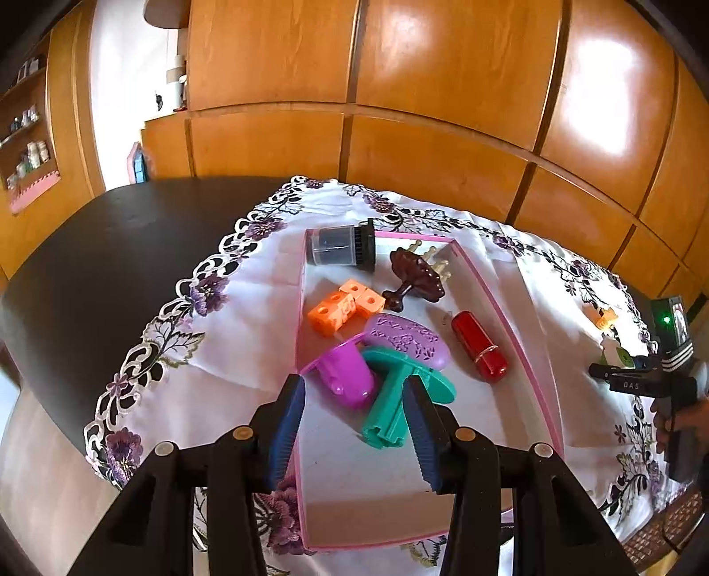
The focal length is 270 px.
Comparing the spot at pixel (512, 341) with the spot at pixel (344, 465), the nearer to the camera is the spot at pixel (344, 465).
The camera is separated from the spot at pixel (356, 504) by 14.3 cm.
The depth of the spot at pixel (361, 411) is 19.0 cm.
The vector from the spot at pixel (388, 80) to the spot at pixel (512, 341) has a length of 47.5 cm.
